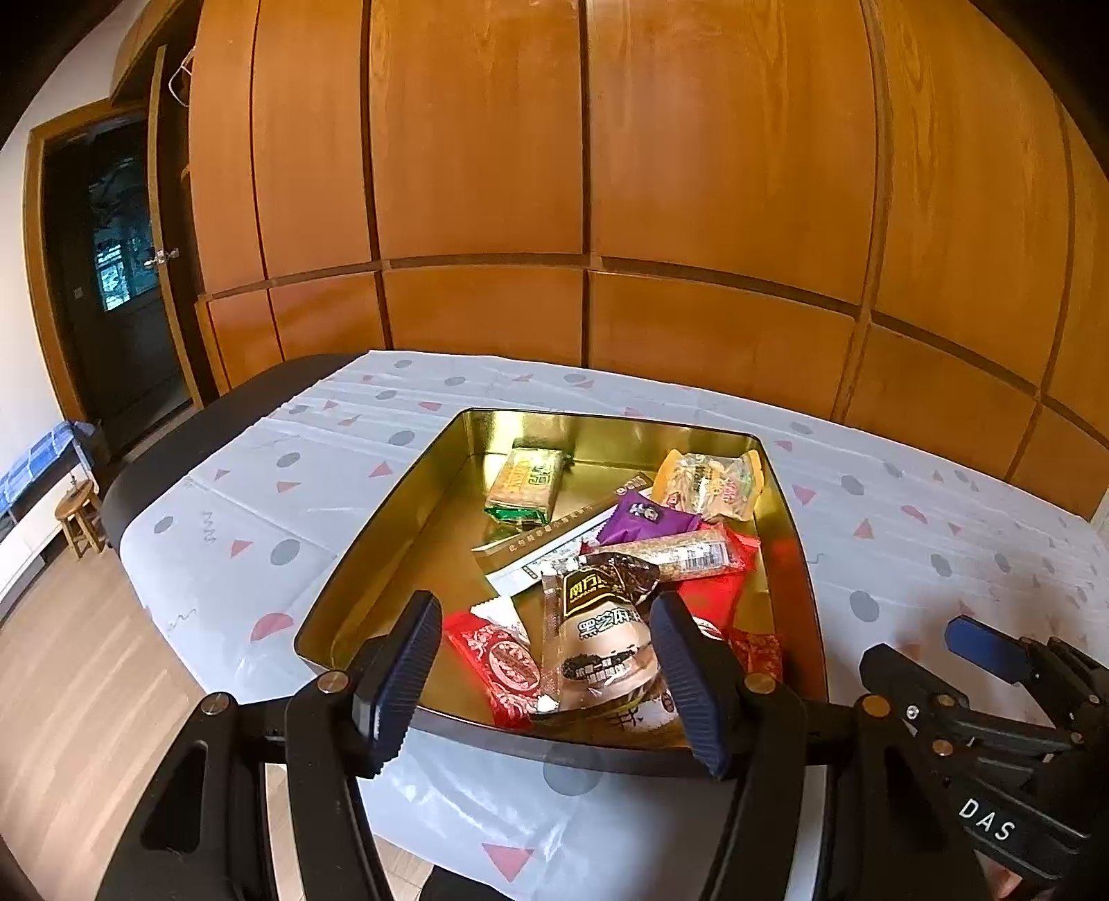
Question: Considering only the red packet seen at <500, 662> and the green-yellow biscuit pack seen at <524, 486>, is the green-yellow biscuit pack seen at <524, 486> in the foreground or the background?
Answer: The background.

Question: If you numbered the grain bar seen at <680, 558> and the red packet seen at <500, 662> from right to left, which would get number 1: the grain bar seen at <680, 558> or the red packet seen at <500, 662>?
Answer: The grain bar.

Question: Treating the image as a 2D array with row 0 at the bottom, is the green-yellow biscuit pack seen at <524, 486> in a lower-numbered row than the brown sesame packet seen at <604, 645>?
Answer: No.

